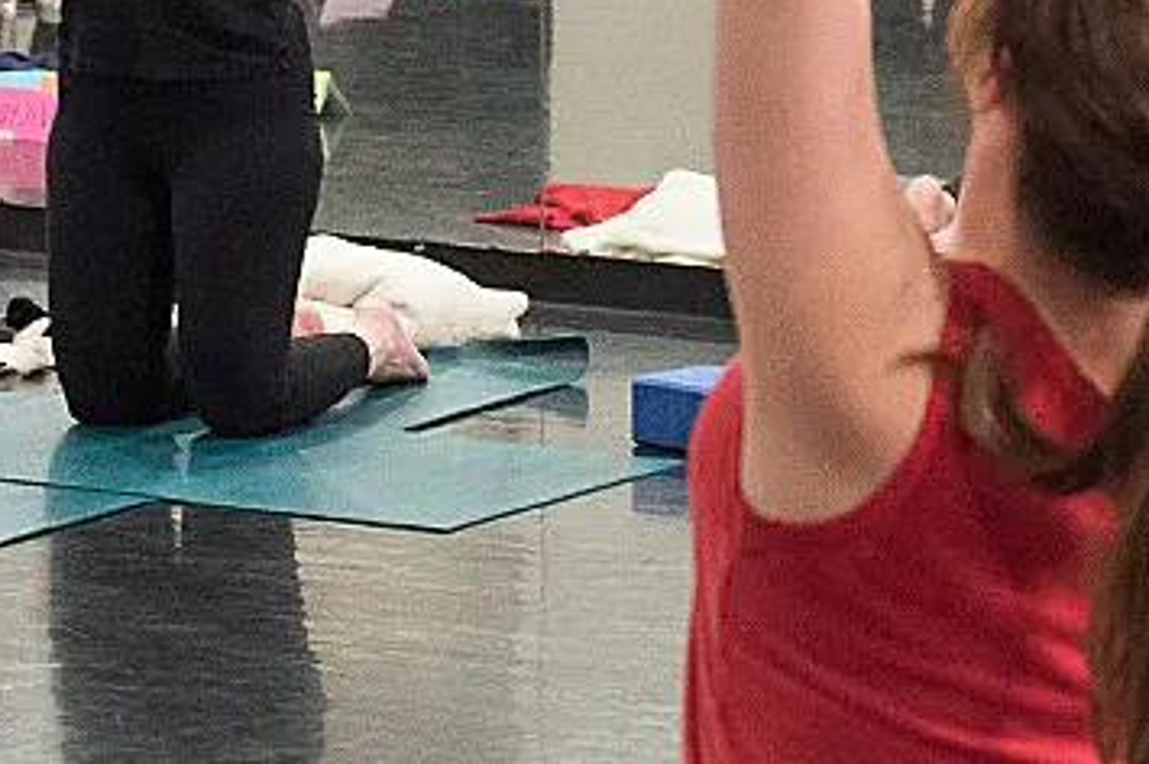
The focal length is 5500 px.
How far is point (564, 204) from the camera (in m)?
9.683
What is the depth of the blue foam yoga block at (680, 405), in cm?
763.4
